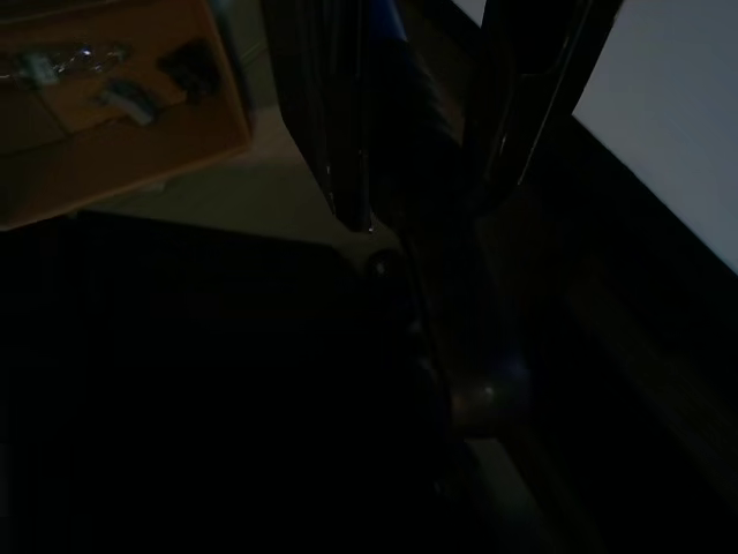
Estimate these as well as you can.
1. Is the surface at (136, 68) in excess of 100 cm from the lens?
no
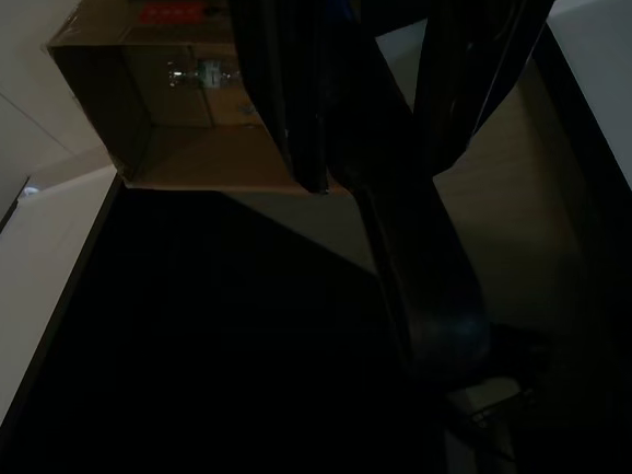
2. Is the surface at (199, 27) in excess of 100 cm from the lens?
no
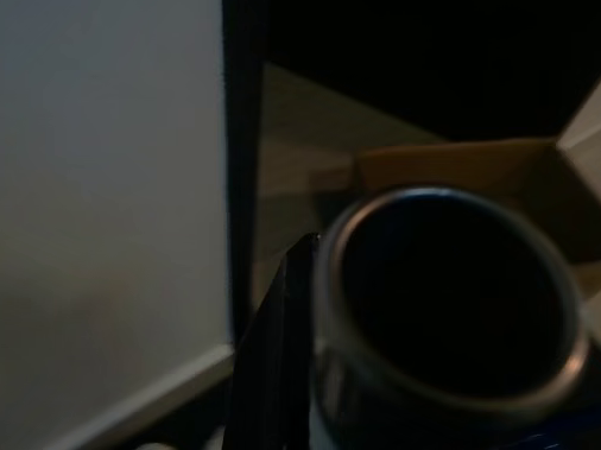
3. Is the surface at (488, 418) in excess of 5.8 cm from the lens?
yes
